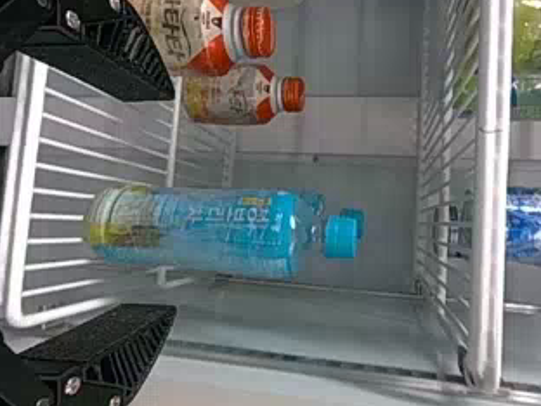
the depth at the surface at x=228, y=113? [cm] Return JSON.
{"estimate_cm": 41.7}

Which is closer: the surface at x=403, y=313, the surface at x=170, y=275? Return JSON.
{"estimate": "surface at x=403, y=313"}

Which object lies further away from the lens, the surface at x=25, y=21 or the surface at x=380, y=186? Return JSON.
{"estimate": "surface at x=380, y=186"}

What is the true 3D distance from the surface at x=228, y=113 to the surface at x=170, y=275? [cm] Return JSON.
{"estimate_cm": 20.0}

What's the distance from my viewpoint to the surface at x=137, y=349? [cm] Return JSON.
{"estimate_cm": 15.3}

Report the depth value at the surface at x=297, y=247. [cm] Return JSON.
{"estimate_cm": 26.8}

